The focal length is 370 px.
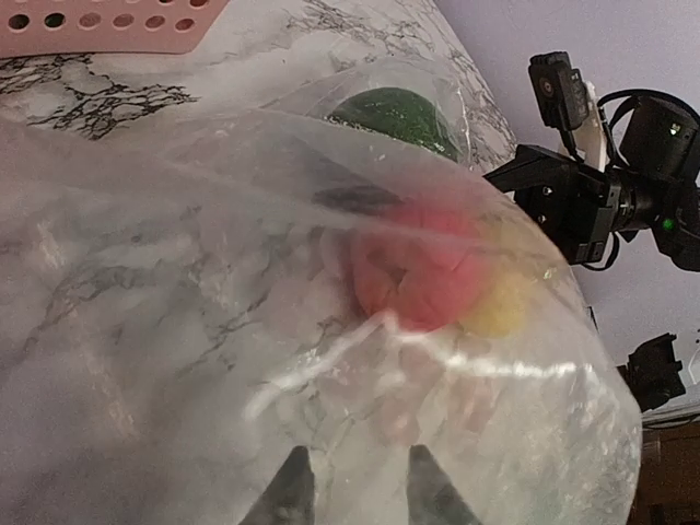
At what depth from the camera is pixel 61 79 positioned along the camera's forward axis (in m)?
0.10

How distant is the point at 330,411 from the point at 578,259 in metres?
0.20

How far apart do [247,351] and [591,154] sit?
259 mm

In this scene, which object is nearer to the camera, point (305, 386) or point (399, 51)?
point (305, 386)

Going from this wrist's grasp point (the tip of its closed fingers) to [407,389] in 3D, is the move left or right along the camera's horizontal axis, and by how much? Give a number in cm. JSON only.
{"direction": "right", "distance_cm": 2.6}

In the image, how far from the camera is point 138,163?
12.5 centimetres

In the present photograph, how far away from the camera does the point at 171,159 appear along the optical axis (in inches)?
5.38

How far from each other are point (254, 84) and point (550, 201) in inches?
8.26

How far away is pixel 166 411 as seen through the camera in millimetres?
109

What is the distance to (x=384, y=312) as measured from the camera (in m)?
0.19

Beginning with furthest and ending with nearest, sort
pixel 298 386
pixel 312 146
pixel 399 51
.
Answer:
pixel 399 51
pixel 312 146
pixel 298 386

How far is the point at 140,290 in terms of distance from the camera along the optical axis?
0.12 meters

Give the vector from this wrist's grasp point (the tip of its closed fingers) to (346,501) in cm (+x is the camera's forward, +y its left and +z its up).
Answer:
(4.9, 0.6, -5.0)

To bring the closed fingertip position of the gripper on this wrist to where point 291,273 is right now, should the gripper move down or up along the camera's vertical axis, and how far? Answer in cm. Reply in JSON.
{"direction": "up", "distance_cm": 5.1}

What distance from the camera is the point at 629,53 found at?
0.42 metres

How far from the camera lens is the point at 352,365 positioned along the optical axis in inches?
6.74

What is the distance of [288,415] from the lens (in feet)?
0.46

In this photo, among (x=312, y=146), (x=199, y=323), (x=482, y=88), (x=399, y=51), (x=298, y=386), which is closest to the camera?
(x=199, y=323)

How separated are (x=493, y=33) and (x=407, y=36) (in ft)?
0.99

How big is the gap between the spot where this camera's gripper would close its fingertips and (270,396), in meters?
0.06

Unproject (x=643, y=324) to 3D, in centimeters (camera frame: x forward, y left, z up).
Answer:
(55.4, -54.9, -10.4)

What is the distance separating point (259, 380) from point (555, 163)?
23.1 cm

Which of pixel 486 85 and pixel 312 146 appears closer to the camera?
pixel 312 146

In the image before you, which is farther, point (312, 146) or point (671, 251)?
point (671, 251)

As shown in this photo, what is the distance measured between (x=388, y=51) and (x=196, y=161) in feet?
0.85

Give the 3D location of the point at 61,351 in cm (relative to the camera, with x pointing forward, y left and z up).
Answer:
(8.9, 9.4, -2.6)

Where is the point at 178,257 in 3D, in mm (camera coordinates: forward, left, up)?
(129, 68, 5)
